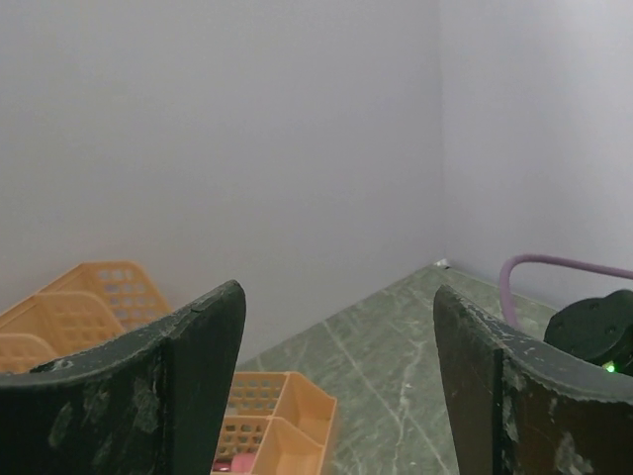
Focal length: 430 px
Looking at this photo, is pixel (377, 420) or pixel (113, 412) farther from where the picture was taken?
Pixel (377, 420)
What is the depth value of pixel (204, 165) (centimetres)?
66.5 cm
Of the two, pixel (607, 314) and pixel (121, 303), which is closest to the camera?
Pixel (607, 314)
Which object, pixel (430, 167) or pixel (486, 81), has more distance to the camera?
Pixel (430, 167)
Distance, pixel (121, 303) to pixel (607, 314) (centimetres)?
57.6 cm
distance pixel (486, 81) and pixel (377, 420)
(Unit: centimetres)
65.3 cm
